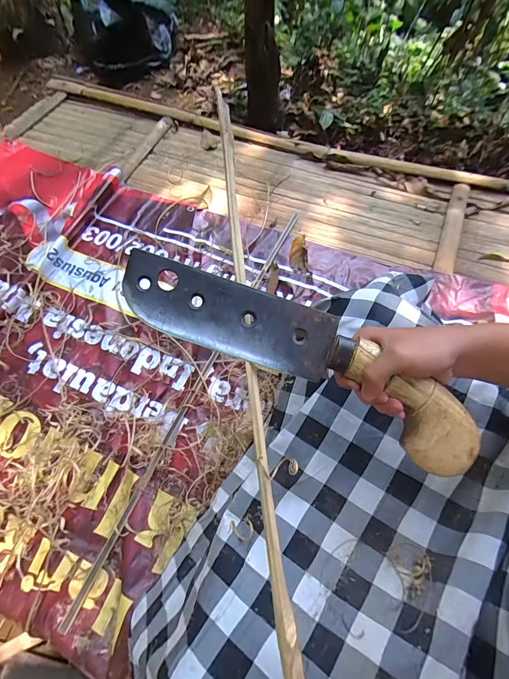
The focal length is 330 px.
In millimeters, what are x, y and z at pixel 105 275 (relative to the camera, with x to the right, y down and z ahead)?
(-343, -148, 763)

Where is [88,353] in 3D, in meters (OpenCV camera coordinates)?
(-0.337, 0.028, 0.674)

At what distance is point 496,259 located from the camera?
731 millimetres

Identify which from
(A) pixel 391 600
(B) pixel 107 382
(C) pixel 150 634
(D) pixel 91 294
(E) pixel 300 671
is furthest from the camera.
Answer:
(D) pixel 91 294

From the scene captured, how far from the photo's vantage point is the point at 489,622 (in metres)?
0.291

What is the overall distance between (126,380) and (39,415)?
6.61 inches

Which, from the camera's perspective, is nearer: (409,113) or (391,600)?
(391,600)

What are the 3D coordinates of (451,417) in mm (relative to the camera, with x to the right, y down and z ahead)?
(185, 74, 311)

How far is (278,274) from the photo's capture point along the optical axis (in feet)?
2.388

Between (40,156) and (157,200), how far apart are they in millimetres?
427

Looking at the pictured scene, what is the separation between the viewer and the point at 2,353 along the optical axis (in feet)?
2.183

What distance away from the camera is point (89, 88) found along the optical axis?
1142 mm

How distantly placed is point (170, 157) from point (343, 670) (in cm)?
111.5

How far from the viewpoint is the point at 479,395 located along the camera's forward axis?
39.3 centimetres

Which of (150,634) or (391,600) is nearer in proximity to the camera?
(391,600)

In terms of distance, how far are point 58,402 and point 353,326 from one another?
21.86 inches

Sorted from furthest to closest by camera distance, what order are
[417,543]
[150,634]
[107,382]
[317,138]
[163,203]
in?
1. [317,138]
2. [163,203]
3. [107,382]
4. [150,634]
5. [417,543]

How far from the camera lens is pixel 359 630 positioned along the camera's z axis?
0.299m

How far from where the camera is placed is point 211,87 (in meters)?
2.017

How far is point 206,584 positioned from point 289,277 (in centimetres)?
56.0

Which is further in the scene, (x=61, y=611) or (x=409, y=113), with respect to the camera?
(x=409, y=113)

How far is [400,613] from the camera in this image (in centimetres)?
30.4

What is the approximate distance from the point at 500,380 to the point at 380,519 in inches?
7.58
